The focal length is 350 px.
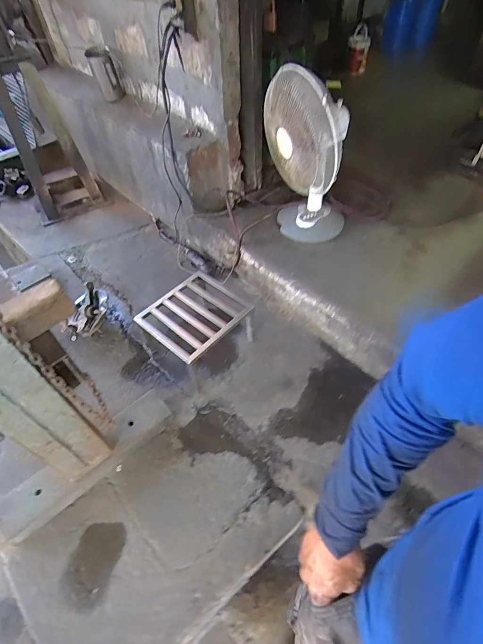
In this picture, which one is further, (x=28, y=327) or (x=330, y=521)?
(x=28, y=327)

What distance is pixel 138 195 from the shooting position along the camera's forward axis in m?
2.001

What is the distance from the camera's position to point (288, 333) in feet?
4.852

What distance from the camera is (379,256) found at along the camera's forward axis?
1455mm

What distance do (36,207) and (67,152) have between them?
0.415m

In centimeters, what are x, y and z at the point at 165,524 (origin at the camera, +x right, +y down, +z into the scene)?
(-22.8, 60.5, 105.1)

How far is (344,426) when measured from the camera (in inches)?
48.84

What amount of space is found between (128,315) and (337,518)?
1326mm

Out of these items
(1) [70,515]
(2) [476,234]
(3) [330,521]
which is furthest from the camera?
(2) [476,234]

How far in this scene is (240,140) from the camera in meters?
1.541

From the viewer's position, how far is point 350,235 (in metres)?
1.516

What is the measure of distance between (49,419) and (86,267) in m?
1.130

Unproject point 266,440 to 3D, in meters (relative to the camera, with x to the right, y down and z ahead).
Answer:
(0.085, 0.406, 1.208)

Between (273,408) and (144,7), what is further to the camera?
(144,7)

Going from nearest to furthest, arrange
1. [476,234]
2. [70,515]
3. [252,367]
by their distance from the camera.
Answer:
1. [70,515]
2. [252,367]
3. [476,234]

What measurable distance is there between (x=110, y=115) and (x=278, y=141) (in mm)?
978

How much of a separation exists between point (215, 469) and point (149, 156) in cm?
140.2

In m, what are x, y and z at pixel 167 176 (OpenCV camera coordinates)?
(-0.341, -0.671, 1.623)

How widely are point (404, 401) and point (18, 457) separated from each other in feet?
3.855

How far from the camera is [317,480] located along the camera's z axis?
3.647 feet

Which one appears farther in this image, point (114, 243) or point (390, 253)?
point (114, 243)

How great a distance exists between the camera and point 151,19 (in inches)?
56.55

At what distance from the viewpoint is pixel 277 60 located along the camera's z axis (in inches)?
58.14
